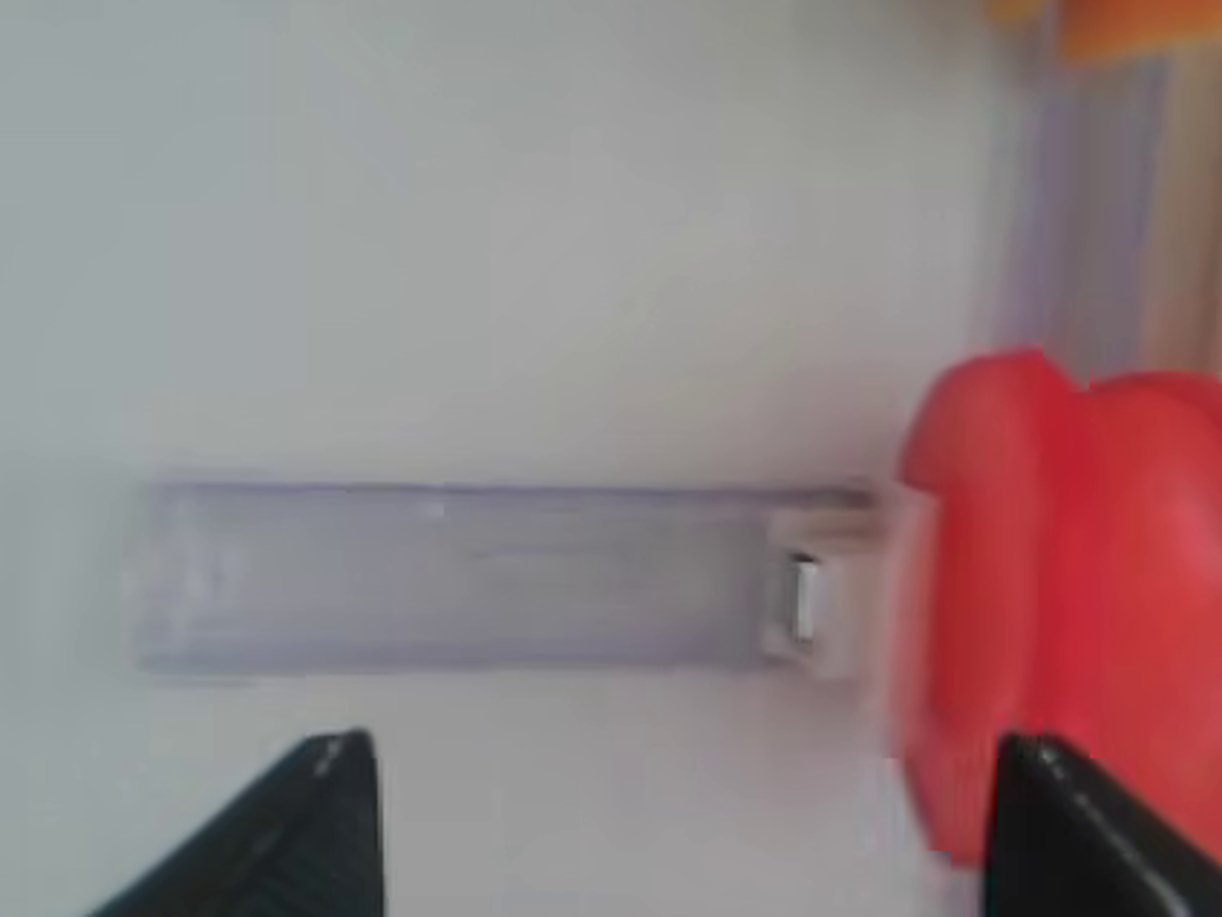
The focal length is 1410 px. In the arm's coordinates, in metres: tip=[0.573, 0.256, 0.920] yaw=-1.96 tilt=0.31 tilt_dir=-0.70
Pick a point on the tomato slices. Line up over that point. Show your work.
Tomato slices: at (1122, 618)
Spot straight below the gripper: (600, 557)
Offset right in the picture: about 0.073 m
Offset up in the picture: about -0.001 m
Picture right, in the arm's axes = (cos(yaw), sin(yaw)) = (cos(-1.96), sin(-1.96)) = (-0.379, -0.925)
Picture up, in the arm's axes = (-sin(yaw), cos(yaw)) = (0.925, -0.379)
Move = offset right * picture right + offset up * picture up = 0.073 * (-0.379, -0.925) + (-0.001) * (0.925, -0.379) = (-0.029, -0.067) m
Target = tip + move = (0.573, 0.256) + (-0.029, -0.067) = (0.544, 0.189) m
Length of the move = sqrt((-0.029)^2 + (-0.067)^2) = 0.073 m
Lined up already (within 0.02 m)? 0.073 >= 0.02, so no
